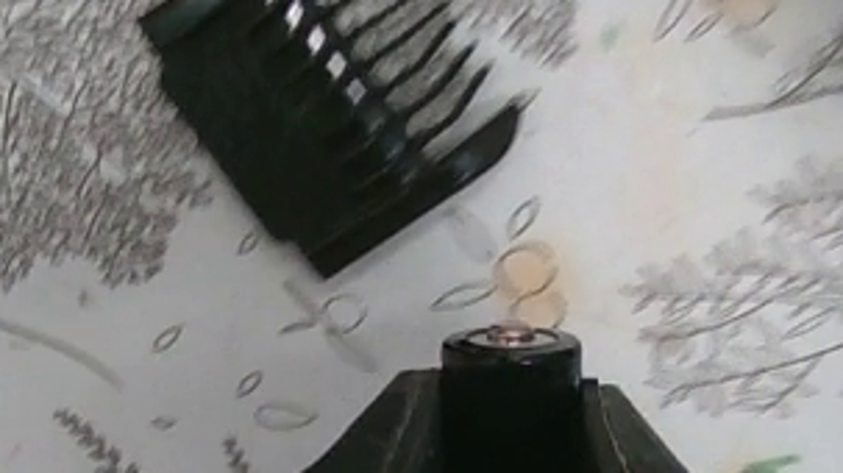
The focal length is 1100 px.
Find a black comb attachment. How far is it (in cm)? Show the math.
Pixel: (315, 68)
Opposite edges: (215, 161), (445, 4)
Size in pixels = √((445 - 215)² + (161 - 4)²) = 278 px
Physical size ≈ 4.4 cm
Depth = focal length × physical size / size in pixels = 1100 × 4.4 / 278 = 17.4 cm
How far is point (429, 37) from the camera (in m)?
0.176
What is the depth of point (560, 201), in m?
0.184
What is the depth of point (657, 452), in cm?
11.4
